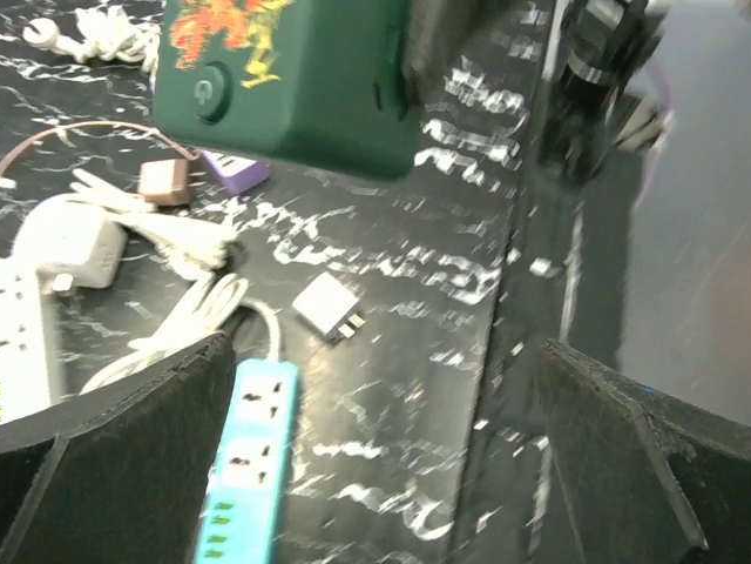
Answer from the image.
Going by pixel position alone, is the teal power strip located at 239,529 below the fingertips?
Yep.
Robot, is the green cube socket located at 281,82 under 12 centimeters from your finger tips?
Yep.
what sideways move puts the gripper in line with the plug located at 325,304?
Left by 5.5 centimeters.
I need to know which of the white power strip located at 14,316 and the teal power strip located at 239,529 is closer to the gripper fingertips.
The teal power strip.
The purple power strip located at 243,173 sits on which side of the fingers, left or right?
Left.
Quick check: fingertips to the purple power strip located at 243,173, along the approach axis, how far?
32.5 centimeters.
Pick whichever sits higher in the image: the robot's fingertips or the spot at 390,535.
The robot's fingertips.
